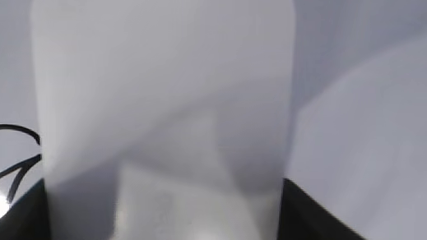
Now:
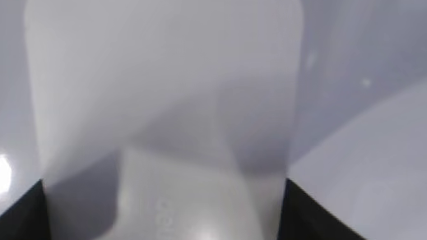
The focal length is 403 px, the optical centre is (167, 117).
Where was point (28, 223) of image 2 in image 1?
on the gripper
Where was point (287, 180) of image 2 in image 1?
on the gripper
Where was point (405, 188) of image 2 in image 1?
[324, 197]
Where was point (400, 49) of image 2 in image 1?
[298, 76]
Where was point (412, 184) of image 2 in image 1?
[330, 193]
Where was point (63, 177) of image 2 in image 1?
moved
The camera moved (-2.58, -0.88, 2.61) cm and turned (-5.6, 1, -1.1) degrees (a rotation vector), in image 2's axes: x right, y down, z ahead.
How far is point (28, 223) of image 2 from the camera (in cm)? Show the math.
Same point in image 1: it moves with the camera, so can't triangulate
Depth by eye ≈ 9.0 cm
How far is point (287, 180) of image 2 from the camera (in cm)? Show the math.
Same point in image 1: it moves with the camera, so can't triangulate
Depth by eye ≈ 11.2 cm
